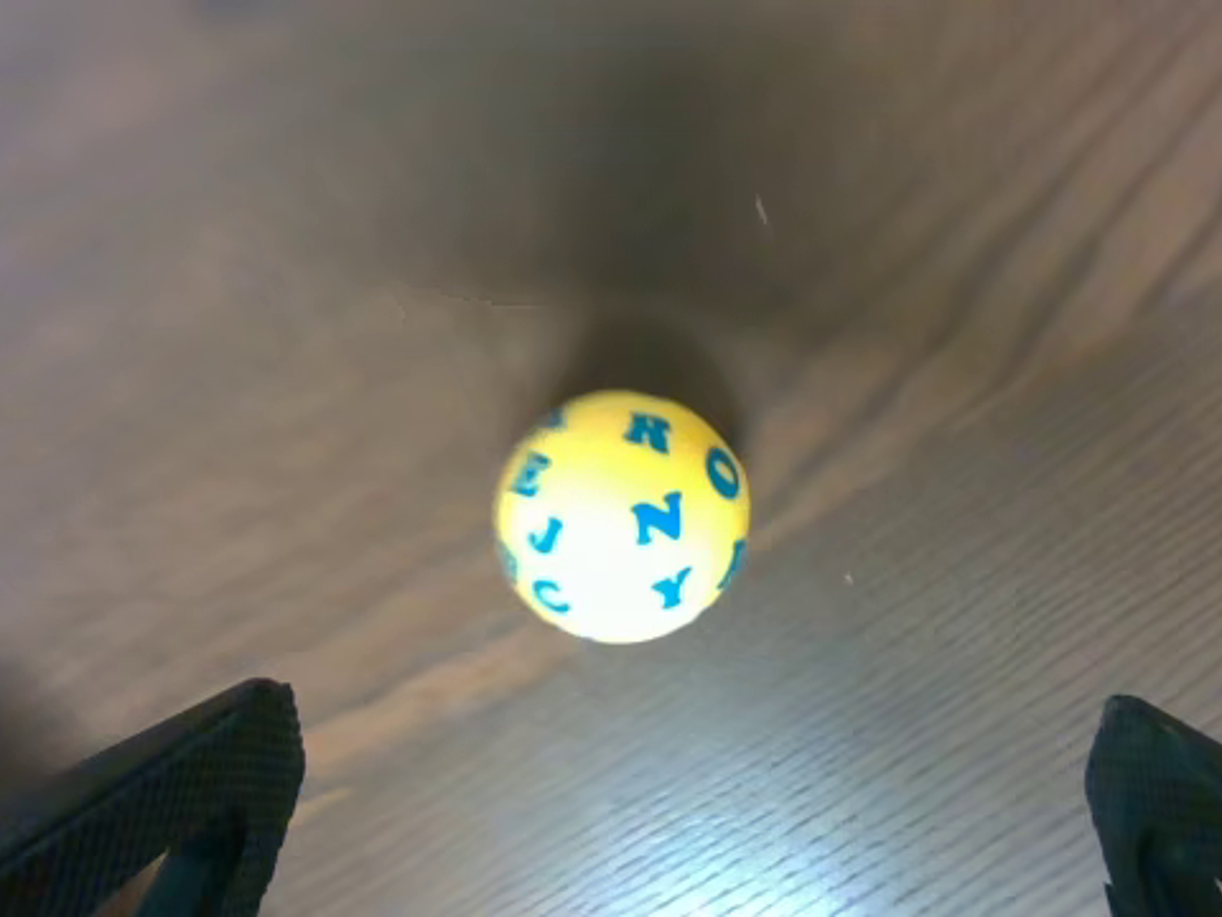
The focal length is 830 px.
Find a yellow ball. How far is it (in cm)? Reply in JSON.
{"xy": [625, 505], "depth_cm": 19.0}
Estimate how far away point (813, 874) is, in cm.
24.3
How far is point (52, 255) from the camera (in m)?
0.285
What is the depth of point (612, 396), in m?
0.210
